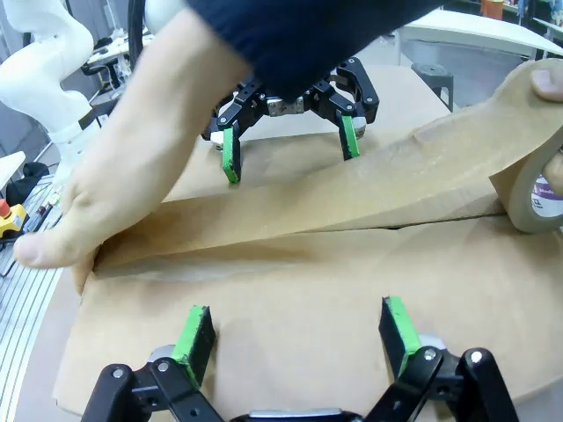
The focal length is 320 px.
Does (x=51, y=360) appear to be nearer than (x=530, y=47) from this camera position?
Yes

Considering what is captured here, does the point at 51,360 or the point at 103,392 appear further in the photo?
the point at 51,360

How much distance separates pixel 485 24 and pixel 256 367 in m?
1.945

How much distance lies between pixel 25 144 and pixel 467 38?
142.63 inches

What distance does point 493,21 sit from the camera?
1378mm

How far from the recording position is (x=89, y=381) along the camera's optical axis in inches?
5.82

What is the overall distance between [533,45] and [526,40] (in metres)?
0.051

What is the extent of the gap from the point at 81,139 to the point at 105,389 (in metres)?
0.620

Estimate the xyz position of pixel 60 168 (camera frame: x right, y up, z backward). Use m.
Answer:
(-0.503, 0.111, -0.595)

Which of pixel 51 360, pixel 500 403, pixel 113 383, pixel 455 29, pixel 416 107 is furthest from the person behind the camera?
pixel 455 29

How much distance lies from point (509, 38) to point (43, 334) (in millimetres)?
1893

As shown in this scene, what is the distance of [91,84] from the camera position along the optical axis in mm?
3206

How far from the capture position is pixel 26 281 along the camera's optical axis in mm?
508

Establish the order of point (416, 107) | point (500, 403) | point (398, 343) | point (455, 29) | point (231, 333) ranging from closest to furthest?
point (500, 403)
point (398, 343)
point (231, 333)
point (416, 107)
point (455, 29)

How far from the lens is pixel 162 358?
0.361 ft

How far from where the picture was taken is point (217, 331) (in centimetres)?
16.5

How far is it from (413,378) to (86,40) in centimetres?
72.7

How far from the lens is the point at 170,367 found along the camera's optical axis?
0.104 metres

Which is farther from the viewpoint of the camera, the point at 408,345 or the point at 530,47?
the point at 530,47

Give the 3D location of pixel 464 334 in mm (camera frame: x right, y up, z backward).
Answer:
(98, -63, -144)

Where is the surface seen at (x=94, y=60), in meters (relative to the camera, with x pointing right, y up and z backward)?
(-1.214, 1.016, -1.636)

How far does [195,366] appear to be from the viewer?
12.4cm

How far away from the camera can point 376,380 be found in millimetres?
137
